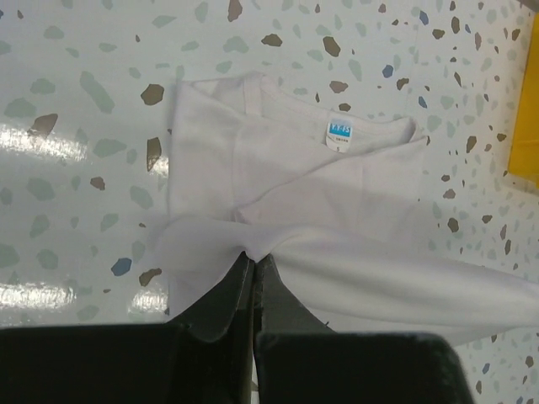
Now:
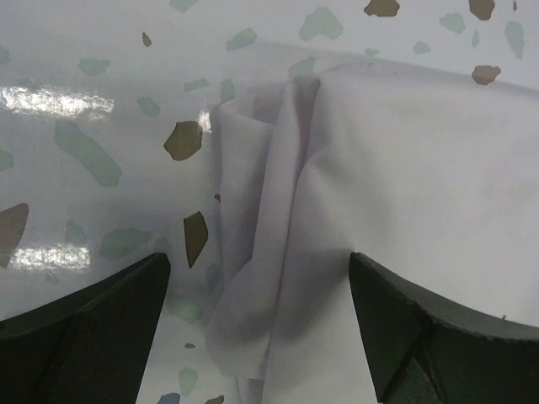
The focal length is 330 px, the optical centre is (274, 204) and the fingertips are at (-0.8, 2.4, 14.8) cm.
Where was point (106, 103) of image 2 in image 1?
[111, 67]
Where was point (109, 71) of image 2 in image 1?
[115, 51]
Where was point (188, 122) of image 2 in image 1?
[156, 85]
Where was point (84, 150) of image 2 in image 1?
[94, 89]
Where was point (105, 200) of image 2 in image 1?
[101, 120]
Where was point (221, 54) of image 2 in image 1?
[178, 52]
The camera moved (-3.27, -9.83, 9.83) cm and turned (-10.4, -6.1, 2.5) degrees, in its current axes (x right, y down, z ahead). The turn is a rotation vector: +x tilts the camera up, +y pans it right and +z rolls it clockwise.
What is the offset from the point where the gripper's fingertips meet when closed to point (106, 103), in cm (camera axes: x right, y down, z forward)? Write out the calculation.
Match in image 1: (111, 67)
Lens distortion: small
Corrected for the turn = (111, 67) rotated by (10.4, 6.1, -2.5) degrees = (132, 6)
Disparity in y = 6 − 103 = -97 px
Pixels from centre = 6 − 204 = -198 px
Depth = (focal length × move down − pixels from centre × move ahead) ÷ disparity = (330 × (-9.83) − (-198) × 9.83) ÷ (-97) = (-3243.9 − (-1946.34)) ÷ (-97) = -1297.56 ÷ (-97) = 13.4 cm
Right of the camera ≈ -7.0 cm
Down from the camera ≈ -4.2 cm
From the fingertips = (right, down, depth) − fingertips = (-7.0, -4.2, 13.4) − (-0.8, 2.4, 14.8) = (-6.2, -6.6, -1.4) cm
Would the fingertips close on that exact spot? no
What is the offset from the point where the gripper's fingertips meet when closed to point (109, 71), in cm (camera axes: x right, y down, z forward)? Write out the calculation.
Match in image 1: (115, 51)
Lens distortion: small
Corrected for the turn = (115, 51) rotated by (10.4, 6.1, -2.5) degrees = (134, -12)
Disparity in y = -12 − 71 = -83 px
Pixels from centre = -12 − 204 = -216 px
Depth = (focal length × move down − pixels from centre × move ahead) ÷ disparity = (330 × (-9.83) − (-216) × 9.83) ÷ (-83) = (-3243.9 − (-2123.28)) ÷ (-83) = -1120.62 ÷ (-83) = 13.5 cm
Right of the camera ≈ -6.9 cm
Down from the camera ≈ -5.5 cm
From the fingertips = (right, down, depth) − fingertips = (-6.9, -5.5, 13.5) − (-0.8, 2.4, 14.8) = (-6.1, -7.9, -1.3) cm
Would the fingertips close on that exact spot? no
